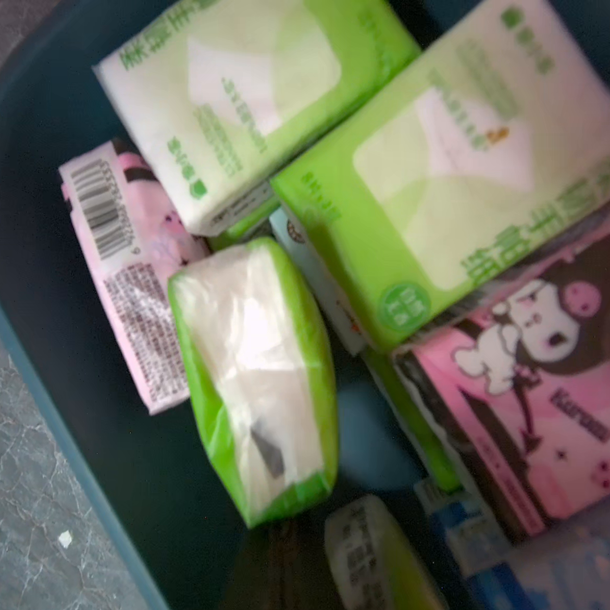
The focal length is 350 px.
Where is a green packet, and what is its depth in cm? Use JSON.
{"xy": [494, 144], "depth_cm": 8.2}
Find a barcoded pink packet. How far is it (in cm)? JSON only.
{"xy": [136, 244], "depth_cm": 9.9}
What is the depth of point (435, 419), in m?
0.09
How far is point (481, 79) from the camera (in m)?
0.08
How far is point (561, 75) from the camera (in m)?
0.08
